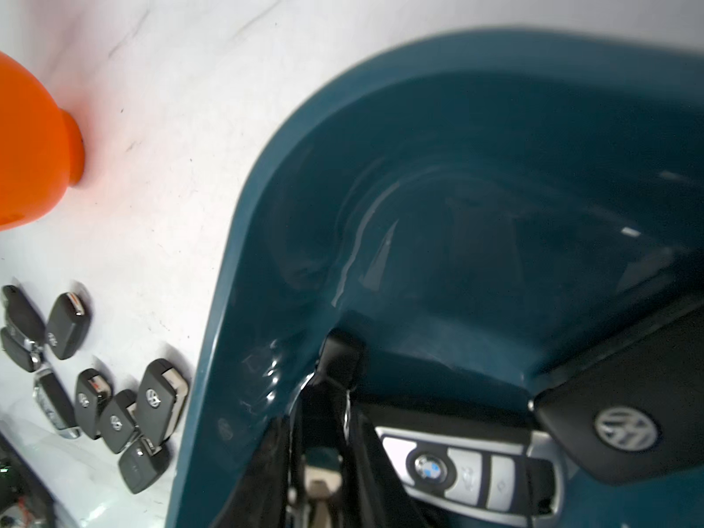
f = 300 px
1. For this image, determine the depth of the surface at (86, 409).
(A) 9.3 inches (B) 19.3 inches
(A) 9.3 inches
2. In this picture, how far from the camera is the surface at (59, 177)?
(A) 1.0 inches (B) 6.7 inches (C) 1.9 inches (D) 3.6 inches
(B) 6.7 inches
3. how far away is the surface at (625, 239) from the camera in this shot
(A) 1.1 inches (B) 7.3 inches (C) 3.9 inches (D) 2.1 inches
(C) 3.9 inches
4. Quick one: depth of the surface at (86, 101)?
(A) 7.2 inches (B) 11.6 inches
(A) 7.2 inches
